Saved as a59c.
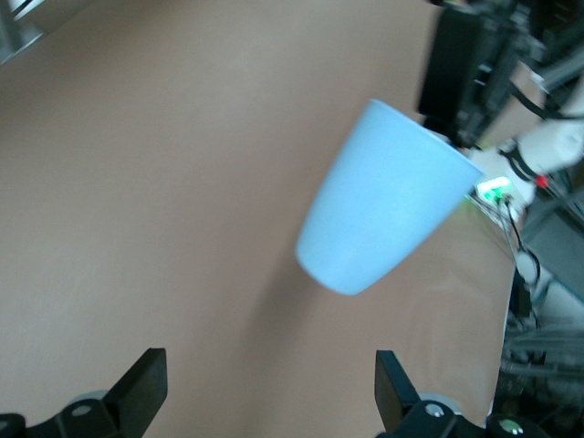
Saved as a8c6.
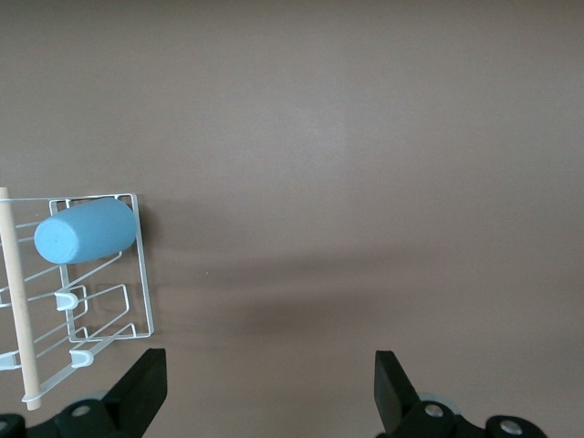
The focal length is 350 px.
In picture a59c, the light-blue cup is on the right.
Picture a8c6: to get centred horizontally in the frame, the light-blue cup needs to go right.
